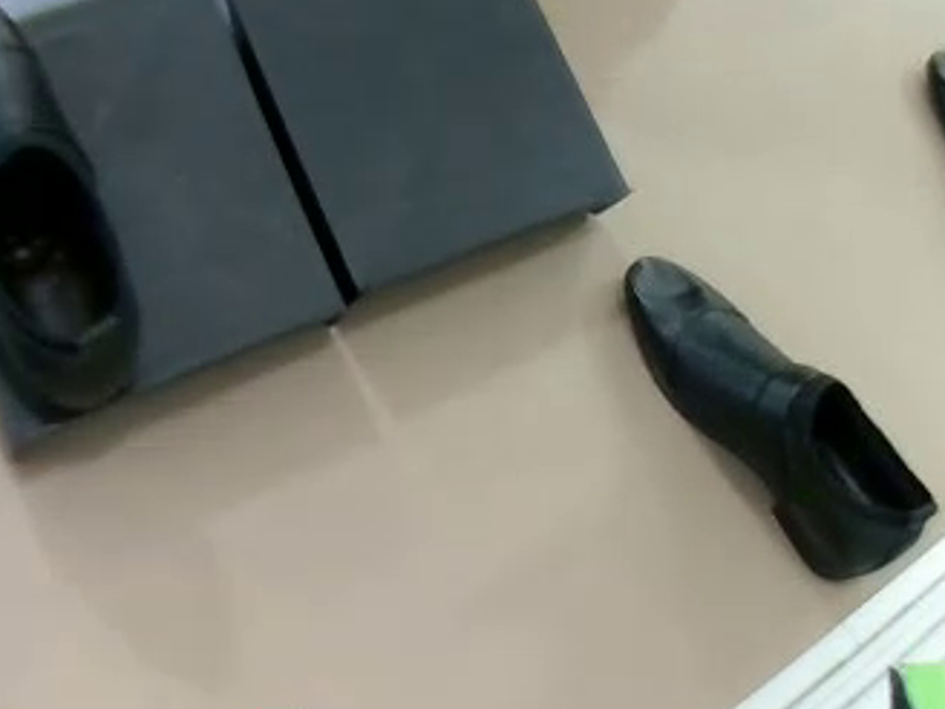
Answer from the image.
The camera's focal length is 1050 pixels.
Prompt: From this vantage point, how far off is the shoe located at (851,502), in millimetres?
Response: About 645 millimetres.

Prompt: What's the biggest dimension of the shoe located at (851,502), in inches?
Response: About 10.7 inches.

